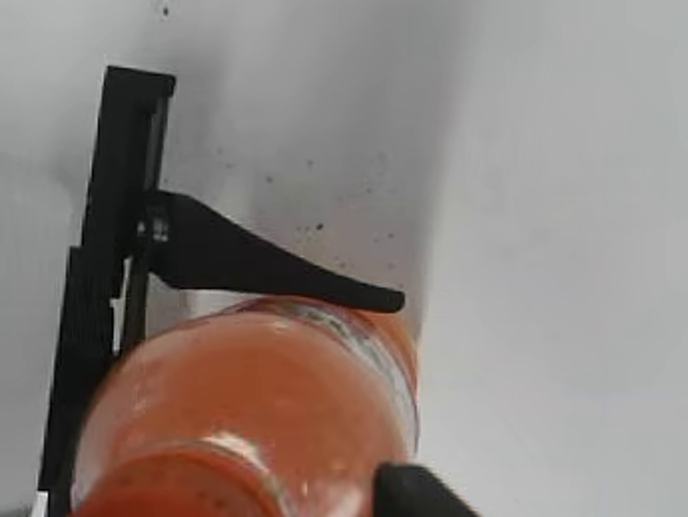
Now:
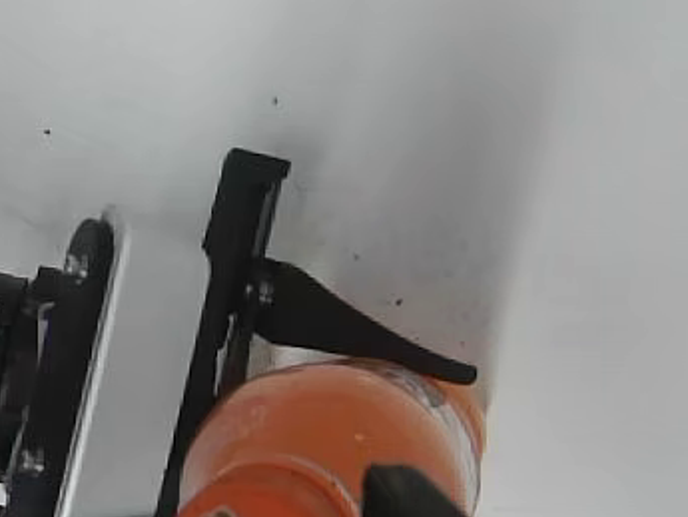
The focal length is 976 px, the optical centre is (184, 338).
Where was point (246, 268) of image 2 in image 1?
[136, 203]
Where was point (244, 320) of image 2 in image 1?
[139, 264]
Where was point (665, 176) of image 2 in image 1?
[593, 62]
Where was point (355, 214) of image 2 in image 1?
[264, 133]
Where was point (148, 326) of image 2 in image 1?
[1, 287]
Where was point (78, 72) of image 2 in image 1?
out of view
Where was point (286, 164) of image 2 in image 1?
[170, 80]
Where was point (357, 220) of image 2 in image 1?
[267, 140]
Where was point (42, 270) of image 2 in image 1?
out of view
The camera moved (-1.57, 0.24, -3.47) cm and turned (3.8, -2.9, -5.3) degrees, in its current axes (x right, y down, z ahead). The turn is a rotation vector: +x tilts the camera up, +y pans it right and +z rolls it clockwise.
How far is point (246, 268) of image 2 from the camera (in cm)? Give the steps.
Match in image 1: (136, 203)
Lens distortion: small
With the camera's turn undone = (136, 203) rotated by (-3.8, 2.9, 5.3) degrees = (195, 267)
Disparity in x = 195 - 246 = -51 px
Pixels from centre = 195 - 184 = 11 px
Depth = (focal length * move right - pixels from centre * move ahead) / disparity = (976 * (-1.57) - 11 * (-3.47)) / (-51) = (-1532.32 - (-38.17)) / (-51) = -1494.15 / (-51) = 29.3 cm
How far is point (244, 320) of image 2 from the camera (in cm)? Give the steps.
Match in image 1: (139, 264)
Lens distortion: small
With the camera's turn undone = (139, 264) rotated by (-3.8, 2.9, 5.3) degrees = (192, 327)
Disparity in x = 192 - 244 = -52 px
Pixels from centre = 192 - 184 = 8 px
Depth = (focal length * move right - pixels from centre * move ahead) / disparity = (976 * (-1.57) - 8 * (-3.47)) / (-52) = (-1532.32 - (-27.76)) / (-52) = -1504.56 / (-52) = 28.9 cm
